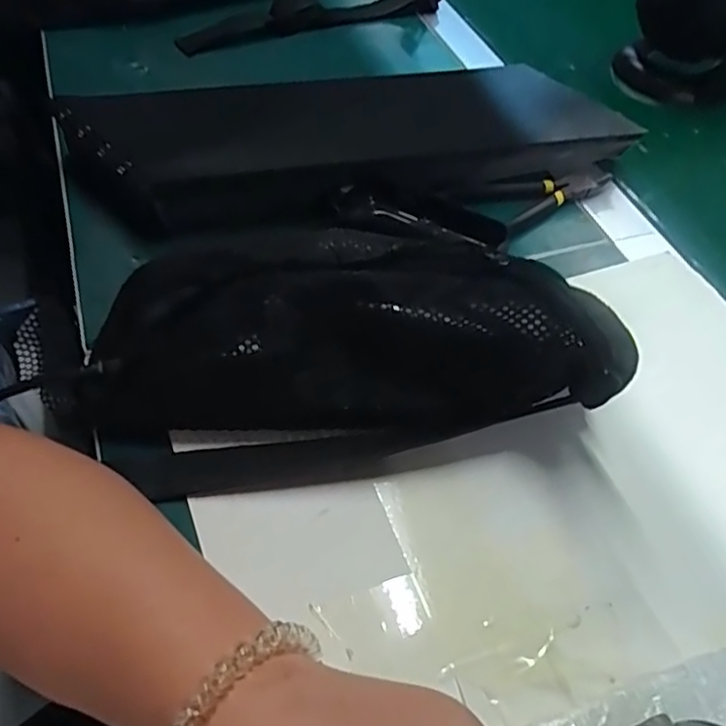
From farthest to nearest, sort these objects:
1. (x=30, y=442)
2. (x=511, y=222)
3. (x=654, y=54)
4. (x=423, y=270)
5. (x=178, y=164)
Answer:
1. (x=654, y=54)
2. (x=511, y=222)
3. (x=178, y=164)
4. (x=423, y=270)
5. (x=30, y=442)

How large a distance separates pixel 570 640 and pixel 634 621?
32mm

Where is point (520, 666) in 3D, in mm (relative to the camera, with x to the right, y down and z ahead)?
(66, 128, 262)

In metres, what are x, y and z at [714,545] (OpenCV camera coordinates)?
(0.171, 0.089, 0.302)

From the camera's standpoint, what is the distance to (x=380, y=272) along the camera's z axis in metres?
0.304

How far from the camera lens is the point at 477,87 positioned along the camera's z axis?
1.470 ft

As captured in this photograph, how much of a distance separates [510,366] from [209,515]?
0.542 feet

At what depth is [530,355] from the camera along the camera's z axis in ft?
1.029

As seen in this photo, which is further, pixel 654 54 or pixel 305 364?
pixel 654 54

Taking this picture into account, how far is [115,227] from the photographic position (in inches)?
15.21

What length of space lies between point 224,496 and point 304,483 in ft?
0.127

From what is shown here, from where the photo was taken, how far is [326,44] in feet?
1.917

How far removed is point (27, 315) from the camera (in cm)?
96.4

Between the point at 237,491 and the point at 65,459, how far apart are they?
0.255 ft

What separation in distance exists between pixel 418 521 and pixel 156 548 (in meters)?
0.123

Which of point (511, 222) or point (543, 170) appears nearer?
point (511, 222)

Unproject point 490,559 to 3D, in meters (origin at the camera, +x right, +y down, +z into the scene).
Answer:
(0.060, 0.092, 0.290)

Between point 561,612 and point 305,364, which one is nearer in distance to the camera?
point 561,612

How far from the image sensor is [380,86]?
45.4 centimetres

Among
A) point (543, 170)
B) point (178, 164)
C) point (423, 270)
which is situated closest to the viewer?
point (423, 270)

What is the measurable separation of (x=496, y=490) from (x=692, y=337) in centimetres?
17.2

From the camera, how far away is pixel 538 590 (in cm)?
28.2

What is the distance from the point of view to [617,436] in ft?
1.097
